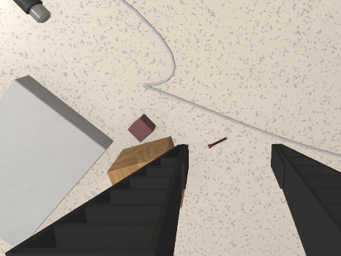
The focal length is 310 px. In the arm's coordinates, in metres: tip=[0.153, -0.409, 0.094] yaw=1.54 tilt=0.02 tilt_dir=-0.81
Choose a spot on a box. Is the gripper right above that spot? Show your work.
Box: at (31, 158)
Where the gripper would land: (222, 85)
Gap right in the image: about -0.196 m
Gap up in the image: about -0.072 m
Image right, in the arm's axes = (cos(yaw), sin(yaw)) = (cos(1.54), sin(1.54)) = (0.031, 1.000)
Image up, in the arm's axes = (-sin(yaw), cos(yaw)) = (-1.000, 0.031)
Move = gap right * image right + gap up * image up = -0.196 * (0.031, 1.000) + (-0.072) * (-1.000, 0.031) = (0.066, -0.198) m
Goal = tip + move = (0.153, -0.409) + (0.066, -0.198) = (0.219, -0.607) m
Distance to move = sqrt(0.066^2 + (-0.198)^2) = 0.209 m
Lined up (within 0.02 m)? 0.209 >= 0.02, so no
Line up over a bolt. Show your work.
Bolt: at (216, 143)
Where the gripper would land: (222, 85)
Gap right in the image: about -0.005 m
Gap up in the image: about -0.063 m
Image right, in the arm's axes = (cos(yaw), sin(yaw)) = (cos(1.54), sin(1.54)) = (0.031, 1.000)
Image up, in the arm's axes = (-sin(yaw), cos(yaw)) = (-1.000, 0.031)
Move = gap right * image right + gap up * image up = -0.005 * (0.031, 1.000) + (-0.063) * (-1.000, 0.031) = (0.063, -0.007) m
Goal = tip + move = (0.153, -0.409) + (0.063, -0.007) = (0.216, -0.416) m
Distance to move = sqrt(0.063^2 + (-0.007)^2) = 0.063 m
Lined up already (within 0.02 m)? 0.063 >= 0.02, so no
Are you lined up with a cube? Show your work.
Cube: at (142, 128)
Where the gripper would land: (222, 85)
Gap right in the image: about -0.082 m
Gap up in the image: about -0.041 m
Image right, in the arm's axes = (cos(yaw), sin(yaw)) = (cos(1.54), sin(1.54)) = (0.031, 1.000)
Image up, in the arm's axes = (-sin(yaw), cos(yaw)) = (-1.000, 0.031)
Move = gap right * image right + gap up * image up = -0.082 * (0.031, 1.000) + (-0.041) * (-1.000, 0.031) = (0.038, -0.083) m
Goal = tip + move = (0.153, -0.409) + (0.038, -0.083) = (0.191, -0.492) m
Distance to move = sqrt(0.038^2 + (-0.083)^2) = 0.091 m
Lined up (within 0.02 m)? 0.091 >= 0.02, so no
